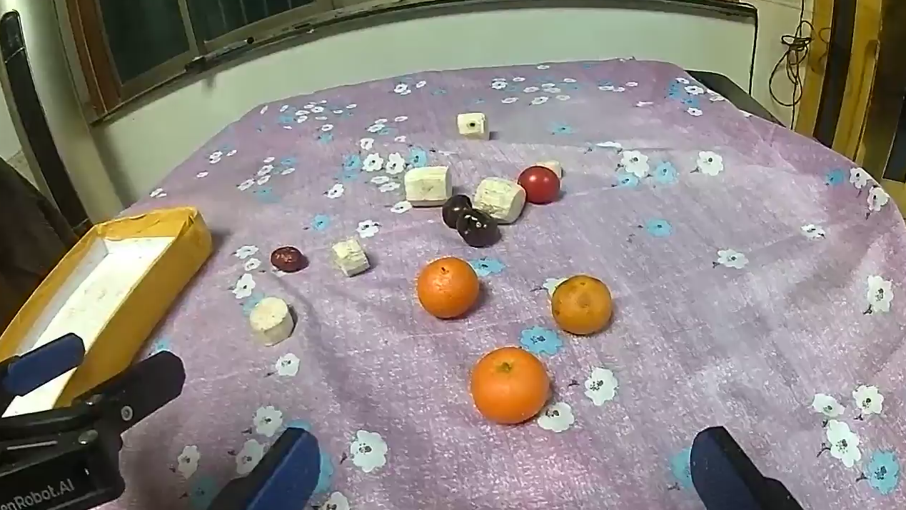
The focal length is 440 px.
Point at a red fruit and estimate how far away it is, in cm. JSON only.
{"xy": [542, 185], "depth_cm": 30.7}
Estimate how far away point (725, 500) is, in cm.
8.4
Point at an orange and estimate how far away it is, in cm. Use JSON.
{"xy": [507, 382], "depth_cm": 17.9}
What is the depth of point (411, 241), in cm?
29.5
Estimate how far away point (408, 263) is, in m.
0.280
